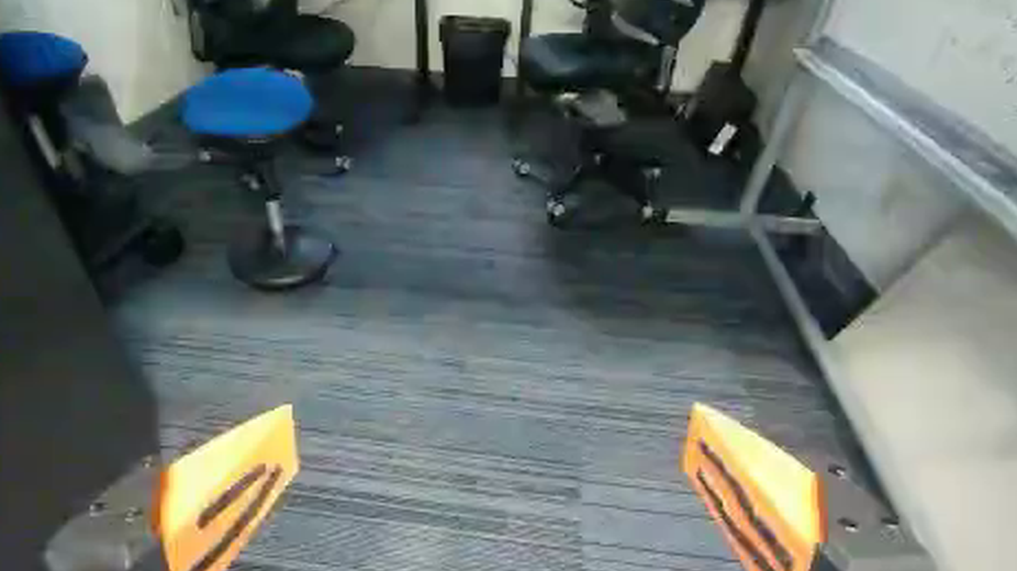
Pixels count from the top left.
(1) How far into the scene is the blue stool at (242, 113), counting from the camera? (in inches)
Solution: 51.6
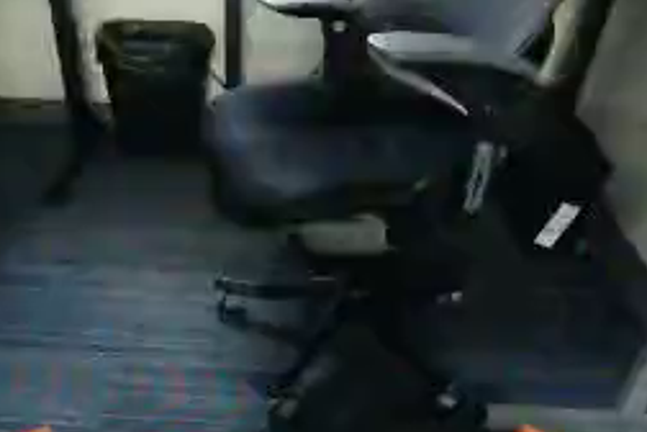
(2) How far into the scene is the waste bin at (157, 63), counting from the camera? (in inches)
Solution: 78.3
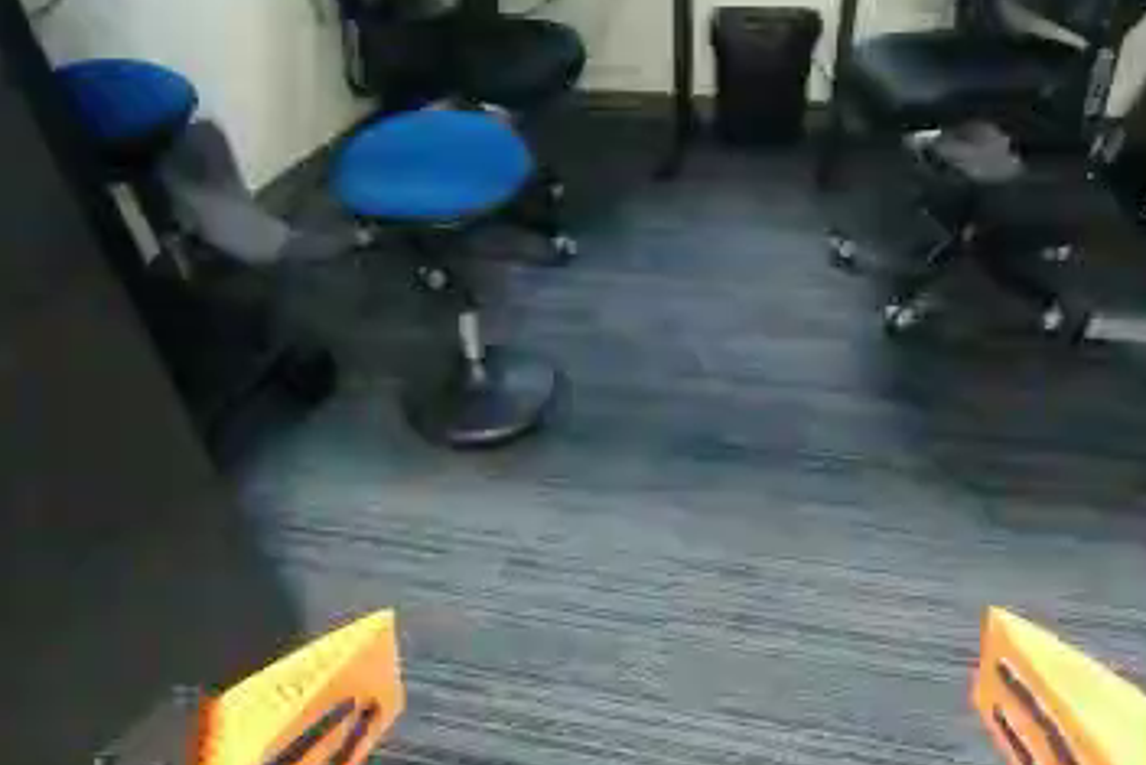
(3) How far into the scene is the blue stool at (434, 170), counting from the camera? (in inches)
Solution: 50.1
